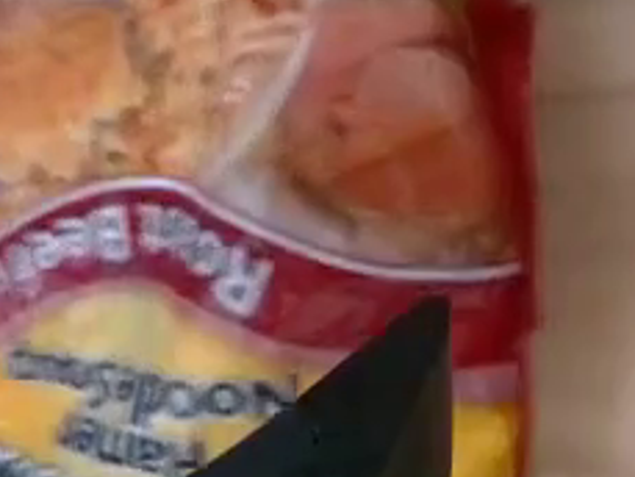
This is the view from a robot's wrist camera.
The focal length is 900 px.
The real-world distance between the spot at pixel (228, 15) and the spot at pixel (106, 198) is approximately 1.5 inches.
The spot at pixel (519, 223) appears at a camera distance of 5.5 inches.
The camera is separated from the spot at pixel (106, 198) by 6.5 inches.
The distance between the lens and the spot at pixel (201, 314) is 6.2 inches.
